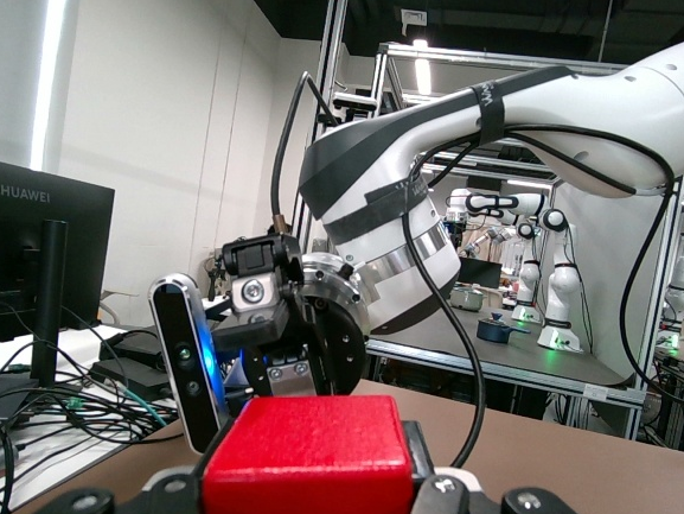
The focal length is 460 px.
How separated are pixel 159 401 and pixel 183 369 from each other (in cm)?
77.8

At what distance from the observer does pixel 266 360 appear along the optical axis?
0.313m

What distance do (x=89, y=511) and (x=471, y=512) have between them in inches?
3.49

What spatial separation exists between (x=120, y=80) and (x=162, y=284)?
347.8 cm

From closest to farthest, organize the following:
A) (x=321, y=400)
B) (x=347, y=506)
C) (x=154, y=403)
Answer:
(x=347, y=506), (x=321, y=400), (x=154, y=403)

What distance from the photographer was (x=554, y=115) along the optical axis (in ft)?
1.330

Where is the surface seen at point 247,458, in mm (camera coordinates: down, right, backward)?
(51, -24, -115)

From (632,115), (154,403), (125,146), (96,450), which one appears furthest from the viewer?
(125,146)

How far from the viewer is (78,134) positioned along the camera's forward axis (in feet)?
9.605

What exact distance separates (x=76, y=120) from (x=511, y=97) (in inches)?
124.13

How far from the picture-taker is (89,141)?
118.85 inches

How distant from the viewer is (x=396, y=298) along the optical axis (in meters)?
0.410

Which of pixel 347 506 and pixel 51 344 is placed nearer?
pixel 347 506

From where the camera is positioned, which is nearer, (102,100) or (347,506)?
(347,506)

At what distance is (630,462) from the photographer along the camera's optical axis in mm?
980

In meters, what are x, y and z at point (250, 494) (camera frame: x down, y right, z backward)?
(0.057, -0.022, -0.108)

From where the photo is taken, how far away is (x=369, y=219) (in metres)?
0.410

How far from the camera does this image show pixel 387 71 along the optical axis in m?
2.120

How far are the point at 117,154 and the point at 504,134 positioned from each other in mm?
3389

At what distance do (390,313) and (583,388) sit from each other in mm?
1687

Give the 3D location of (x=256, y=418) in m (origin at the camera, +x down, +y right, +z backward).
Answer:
(0.049, -0.026, -0.137)

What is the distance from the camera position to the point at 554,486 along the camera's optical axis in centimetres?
81.5
